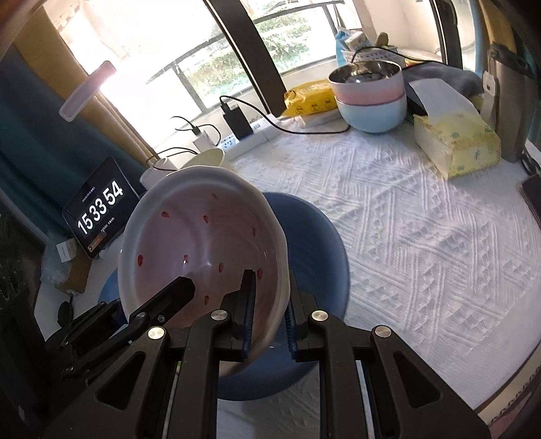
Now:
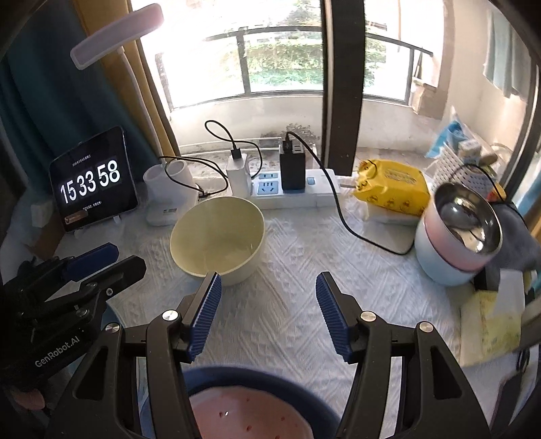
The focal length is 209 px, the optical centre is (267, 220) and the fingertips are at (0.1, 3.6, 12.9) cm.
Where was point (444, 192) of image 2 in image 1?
[340, 73]
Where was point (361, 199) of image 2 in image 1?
[293, 115]
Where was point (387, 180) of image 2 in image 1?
[304, 94]
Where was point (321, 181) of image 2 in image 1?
[263, 123]
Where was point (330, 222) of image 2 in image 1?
[280, 142]
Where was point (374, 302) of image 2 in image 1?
[330, 167]
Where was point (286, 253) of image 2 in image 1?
[253, 173]
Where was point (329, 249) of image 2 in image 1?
[283, 156]
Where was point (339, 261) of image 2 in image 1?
[293, 158]
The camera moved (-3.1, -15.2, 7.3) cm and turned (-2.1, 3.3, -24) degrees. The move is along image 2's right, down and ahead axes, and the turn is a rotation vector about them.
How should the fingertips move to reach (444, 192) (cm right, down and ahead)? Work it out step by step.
Same point in image 1: (340, 73)
Lens distortion: too large to triangulate
Depth by eye ≈ 19.8 cm
Right of the camera ≈ 23.3 cm
Down from the camera ≈ -3.7 cm
Offset = (right, down, depth) − fingertips = (23.3, -3.7, 19.8) − (0.1, 3.6, 12.9) = (23.2, -7.3, 6.9) cm
Between the fingers? no
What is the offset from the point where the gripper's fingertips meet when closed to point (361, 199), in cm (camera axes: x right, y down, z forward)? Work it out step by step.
Same point in image 1: (293, 115)
Lens distortion: too large to triangulate
Depth by eye ≈ 29.0 cm
Right of the camera ≈ 14.1 cm
Down from the camera ≈ -3.2 cm
Offset = (right, down, depth) − fingertips = (14.1, -3.2, 29.0) − (0.1, 3.6, 12.9) = (14.0, -6.8, 16.1) cm
Between the fingers? no
